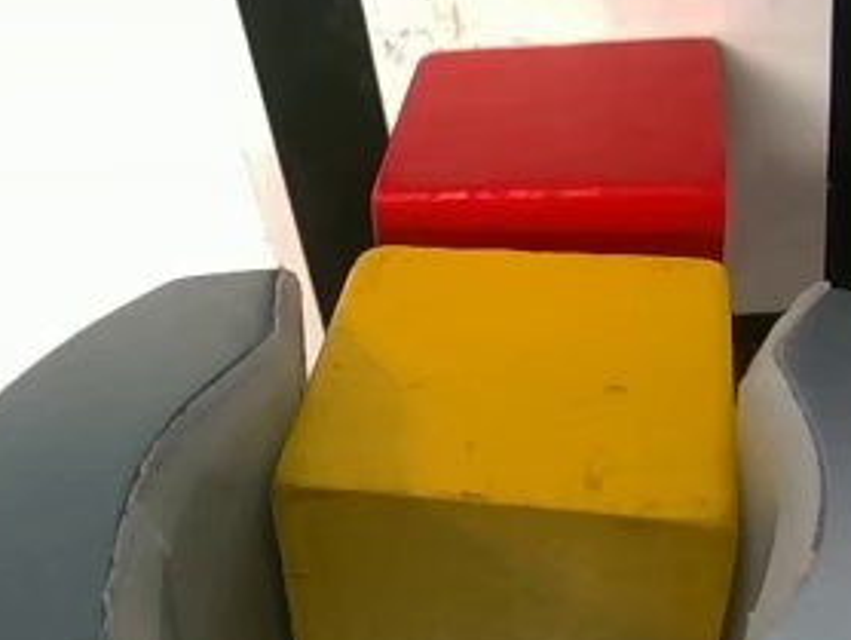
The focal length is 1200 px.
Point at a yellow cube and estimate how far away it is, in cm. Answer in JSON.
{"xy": [509, 460], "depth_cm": 10.2}
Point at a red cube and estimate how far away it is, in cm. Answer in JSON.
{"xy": [586, 148], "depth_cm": 14.0}
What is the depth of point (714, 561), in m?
0.096
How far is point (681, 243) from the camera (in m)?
0.132
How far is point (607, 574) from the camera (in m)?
0.099
